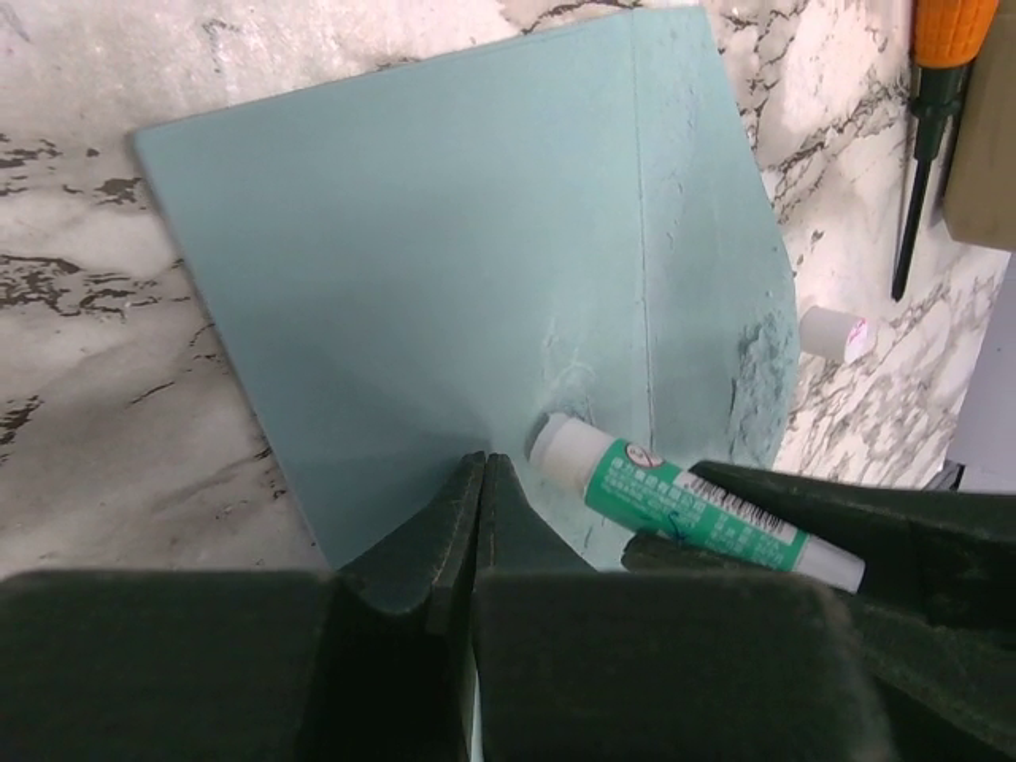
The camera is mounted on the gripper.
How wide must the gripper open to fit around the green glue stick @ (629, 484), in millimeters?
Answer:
15 mm or so.
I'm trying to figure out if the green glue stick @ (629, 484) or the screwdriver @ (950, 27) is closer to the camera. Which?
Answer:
The green glue stick is in front.
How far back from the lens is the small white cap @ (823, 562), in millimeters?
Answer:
Somewhere near 130 mm.
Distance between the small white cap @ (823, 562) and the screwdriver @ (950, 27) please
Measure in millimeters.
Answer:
Best guess: 222 mm.
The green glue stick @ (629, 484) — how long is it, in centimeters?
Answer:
7.4 cm.
